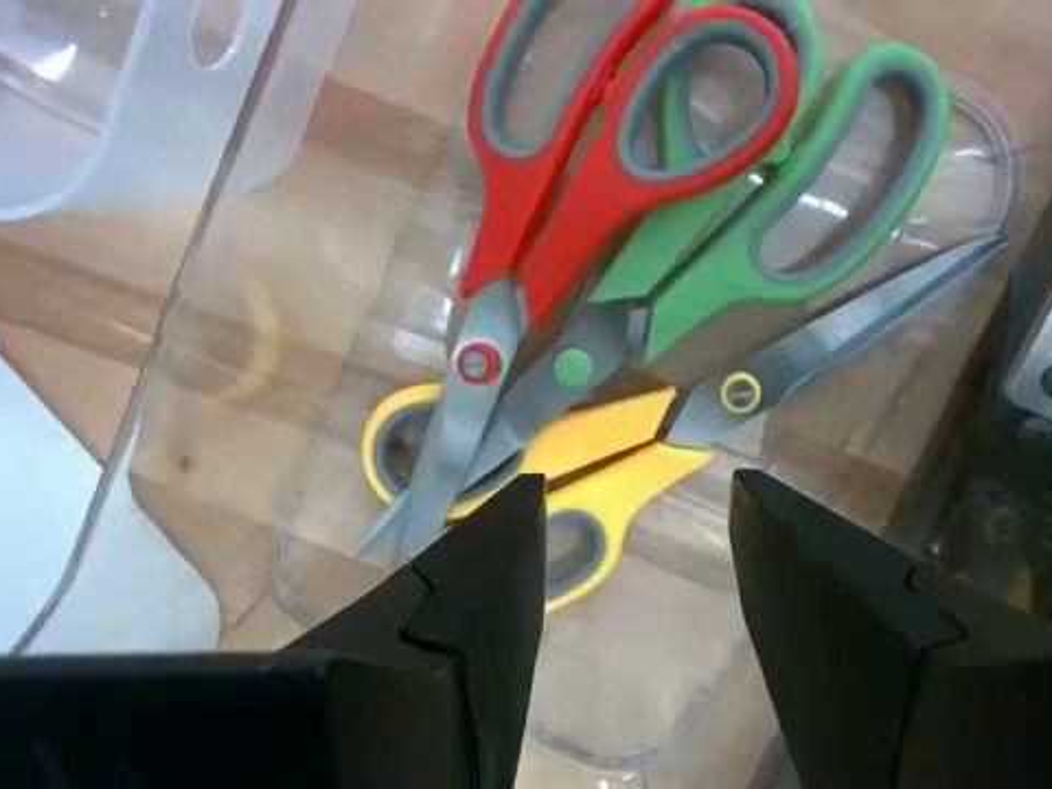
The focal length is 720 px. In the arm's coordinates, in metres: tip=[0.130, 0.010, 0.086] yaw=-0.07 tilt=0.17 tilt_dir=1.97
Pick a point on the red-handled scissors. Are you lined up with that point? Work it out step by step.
Red-handled scissors: at (546, 237)
Going straight down, the gripper lands at: (647, 378)
Error right in the image ≈ -0.028 m
Error up in the image ≈ 0.040 m
Image right, in the arm's axes = (cos(yaw), sin(yaw)) = (cos(-0.07), sin(-0.07)) = (0.998, -0.070)
Image up, in the arm's axes = (-sin(yaw), cos(yaw)) = (0.070, 0.998)
Move = error right × image right + error up × image up = -0.028 × (0.998, -0.070) + 0.040 × (0.070, 0.998) = (-0.025, 0.042) m
New position = tip + move = (0.130, 0.010) + (-0.025, 0.042) = (0.105, 0.052) m
Distance to move = √((-0.025)² + 0.042²) = 0.049 m
Lined up (within 0.02 m)? 0.049 ≥ 0.02, so no
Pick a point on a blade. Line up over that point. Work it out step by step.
Blade: at (798, 360)
Going straight down, the gripper lands at: (647, 378)
Error right in the image ≈ 0.043 m
Error up in the image ≈ 0.006 m
Image right, in the arm's axes = (cos(yaw), sin(yaw)) = (cos(-0.07), sin(-0.07)) = (0.998, -0.070)
Image up, in the arm's axes = (-sin(yaw), cos(yaw)) = (0.070, 0.998)
Move = error right × image right + error up × image up = 0.043 × (0.998, -0.070) + 0.006 × (0.070, 0.998) = (0.043, 0.003) m
New position = tip + move = (0.130, 0.010) + (0.043, 0.003) = (0.173, 0.013) m
Distance to move = √(0.043² + 0.003²) = 0.043 m
Lined up before the move (within 0.02 m)? 0.043 ≥ 0.02, so no
